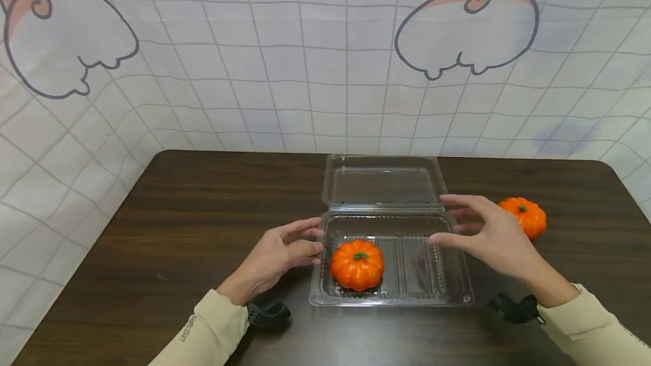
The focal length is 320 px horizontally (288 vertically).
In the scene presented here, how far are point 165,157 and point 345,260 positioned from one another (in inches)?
20.18

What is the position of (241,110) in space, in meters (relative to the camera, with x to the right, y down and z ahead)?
(-0.162, -0.158, 0.650)

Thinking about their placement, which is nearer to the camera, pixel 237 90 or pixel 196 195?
pixel 237 90

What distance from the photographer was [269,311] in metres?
0.459

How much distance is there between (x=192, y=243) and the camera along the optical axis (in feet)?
2.008

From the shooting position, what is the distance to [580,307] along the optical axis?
0.317 m

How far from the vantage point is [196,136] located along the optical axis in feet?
2.396

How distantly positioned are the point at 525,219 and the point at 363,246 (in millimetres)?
275

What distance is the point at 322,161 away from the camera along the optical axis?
2.446 ft

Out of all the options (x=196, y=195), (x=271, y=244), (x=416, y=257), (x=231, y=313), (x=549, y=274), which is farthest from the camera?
(x=196, y=195)

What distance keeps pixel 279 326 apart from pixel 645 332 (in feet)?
1.654

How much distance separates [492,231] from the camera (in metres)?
0.379

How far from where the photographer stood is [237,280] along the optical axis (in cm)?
44.7

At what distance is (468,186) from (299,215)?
368mm

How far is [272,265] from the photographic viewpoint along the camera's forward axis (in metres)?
0.460

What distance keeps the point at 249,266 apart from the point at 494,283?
0.355m

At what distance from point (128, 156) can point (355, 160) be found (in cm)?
44.4

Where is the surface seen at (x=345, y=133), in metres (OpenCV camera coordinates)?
(0.042, -0.114, 0.664)

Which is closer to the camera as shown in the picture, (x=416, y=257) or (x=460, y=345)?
(x=460, y=345)

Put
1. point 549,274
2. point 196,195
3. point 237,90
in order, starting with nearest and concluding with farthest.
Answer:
point 549,274, point 237,90, point 196,195

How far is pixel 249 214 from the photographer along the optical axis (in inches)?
25.76

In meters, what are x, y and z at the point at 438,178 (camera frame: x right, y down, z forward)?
(0.220, -0.009, 0.609)

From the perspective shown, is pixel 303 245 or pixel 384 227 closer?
pixel 303 245
